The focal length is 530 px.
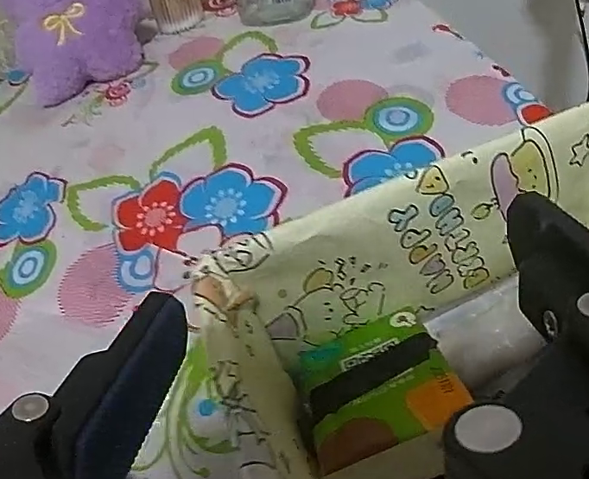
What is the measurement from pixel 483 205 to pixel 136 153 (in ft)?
0.939

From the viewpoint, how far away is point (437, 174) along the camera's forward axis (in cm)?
18.4

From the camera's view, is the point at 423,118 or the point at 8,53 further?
the point at 8,53

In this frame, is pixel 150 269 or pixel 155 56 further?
pixel 155 56

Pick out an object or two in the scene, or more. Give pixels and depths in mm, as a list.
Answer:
- purple plush bunny (65, 1): 437 mm

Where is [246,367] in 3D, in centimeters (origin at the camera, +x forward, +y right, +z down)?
(16.3, -1.5, 4.0)

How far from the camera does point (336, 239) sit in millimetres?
184

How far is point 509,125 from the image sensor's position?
336 millimetres

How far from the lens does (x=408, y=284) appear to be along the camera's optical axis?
0.211 metres

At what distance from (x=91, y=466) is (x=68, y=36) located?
46.8 cm

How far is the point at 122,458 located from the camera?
0.087 meters

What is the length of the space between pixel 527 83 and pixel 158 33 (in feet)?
2.103

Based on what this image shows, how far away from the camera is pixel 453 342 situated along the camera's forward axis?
211 millimetres

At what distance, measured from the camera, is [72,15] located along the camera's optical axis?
1.453ft

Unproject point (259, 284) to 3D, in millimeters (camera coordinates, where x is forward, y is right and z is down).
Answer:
(187, -12, 16)

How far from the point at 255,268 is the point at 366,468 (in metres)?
0.076

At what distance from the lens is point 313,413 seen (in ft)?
0.610

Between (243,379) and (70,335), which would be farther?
(70,335)
